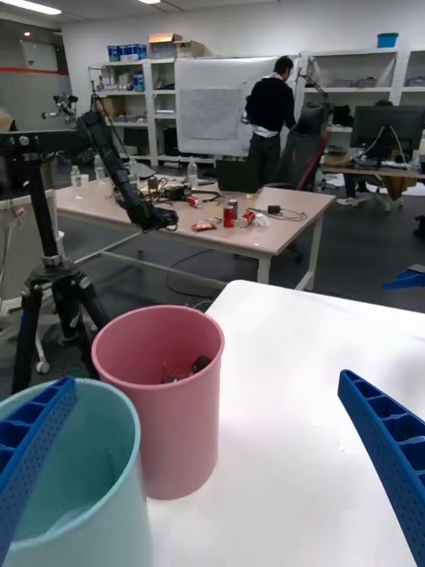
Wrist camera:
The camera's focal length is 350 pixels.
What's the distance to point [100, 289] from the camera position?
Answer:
approximately 2.73 meters
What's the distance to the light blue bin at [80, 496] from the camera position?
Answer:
approximately 0.44 meters
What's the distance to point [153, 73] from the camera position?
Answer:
approximately 6.63 meters
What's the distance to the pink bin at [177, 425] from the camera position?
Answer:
approximately 0.41 meters
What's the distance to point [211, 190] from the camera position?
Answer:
approximately 2.43 meters
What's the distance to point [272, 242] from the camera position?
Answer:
approximately 1.58 meters
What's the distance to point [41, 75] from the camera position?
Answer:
approximately 7.10 meters
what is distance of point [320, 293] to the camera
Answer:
approximately 2.64 meters
